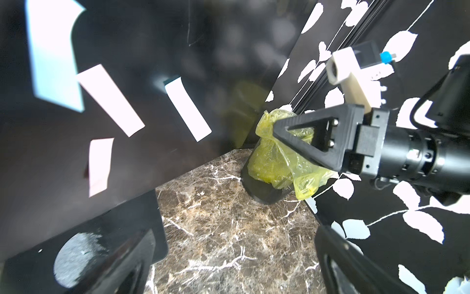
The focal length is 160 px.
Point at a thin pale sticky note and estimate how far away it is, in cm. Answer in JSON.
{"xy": [95, 80], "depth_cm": 13.6}
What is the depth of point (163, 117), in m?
0.209
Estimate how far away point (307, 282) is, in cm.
49.2
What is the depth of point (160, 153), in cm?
25.0
